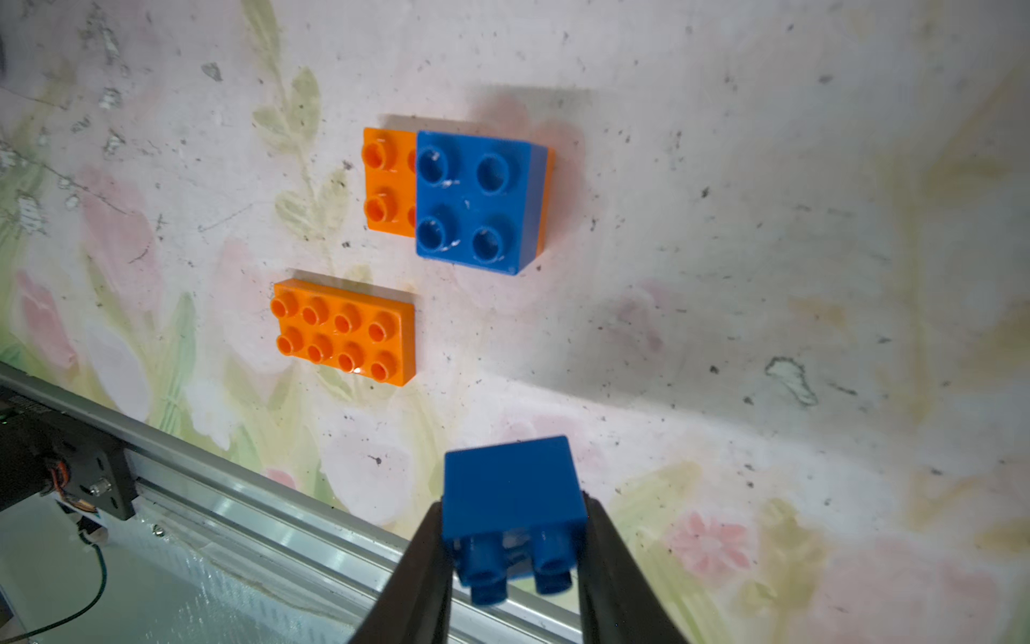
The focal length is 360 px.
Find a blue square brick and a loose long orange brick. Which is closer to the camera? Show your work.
Blue square brick: pixel (513, 485), depth ≈ 8.4 cm
Loose long orange brick: pixel (346, 335), depth ≈ 15.1 cm
Depths: 8.4 < 15.1
Closer to the camera: blue square brick
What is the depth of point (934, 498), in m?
0.11
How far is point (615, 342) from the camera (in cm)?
12.5
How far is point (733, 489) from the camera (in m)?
0.13
